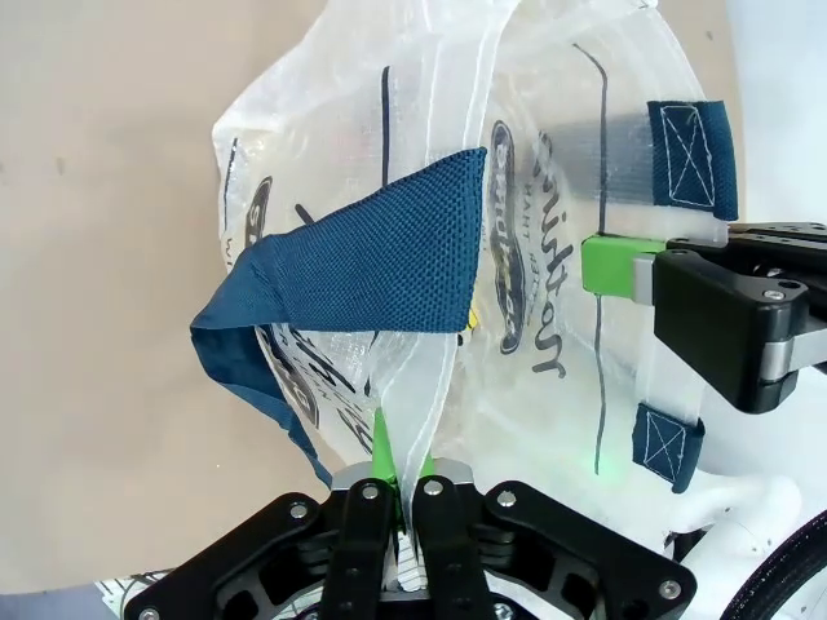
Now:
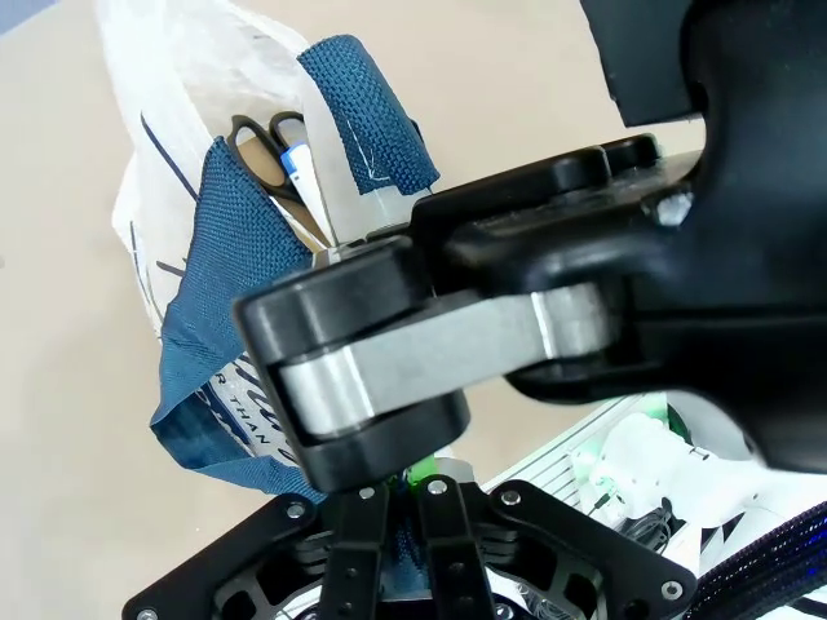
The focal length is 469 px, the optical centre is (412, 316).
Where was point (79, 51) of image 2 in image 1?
out of view
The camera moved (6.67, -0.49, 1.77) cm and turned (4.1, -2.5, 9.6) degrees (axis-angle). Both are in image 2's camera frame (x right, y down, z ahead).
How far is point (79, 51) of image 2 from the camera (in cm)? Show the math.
Same point in image 1: out of view, so can't triangulate
Depth ≈ 26.5 cm
